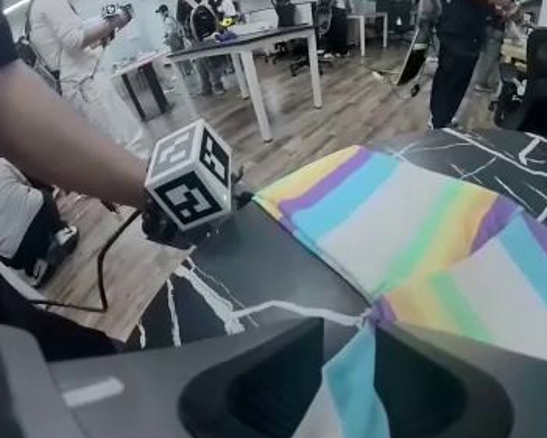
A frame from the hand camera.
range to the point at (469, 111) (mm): 1536
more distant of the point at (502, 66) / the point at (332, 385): point at (502, 66)
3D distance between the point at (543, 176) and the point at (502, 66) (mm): 1210
